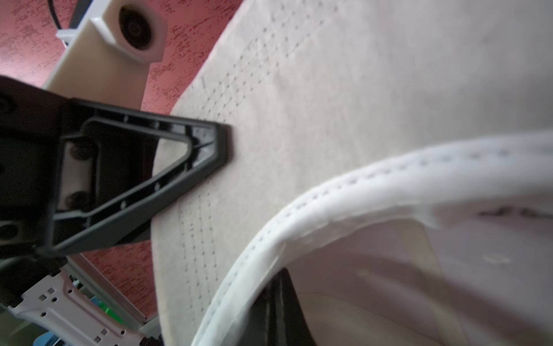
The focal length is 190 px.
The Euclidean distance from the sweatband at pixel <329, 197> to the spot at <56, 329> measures 18.8 inches.
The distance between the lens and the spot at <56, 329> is 11.7 inches.
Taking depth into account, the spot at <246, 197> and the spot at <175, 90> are 23.0 inches apart.
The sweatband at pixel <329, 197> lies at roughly 2.0 inches from the camera.
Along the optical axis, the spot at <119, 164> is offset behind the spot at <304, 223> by 1.6 inches.
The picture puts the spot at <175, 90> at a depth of 21.4 inches.
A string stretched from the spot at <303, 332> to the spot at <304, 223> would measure 1.4 inches.
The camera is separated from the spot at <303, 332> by 2.4 inches.
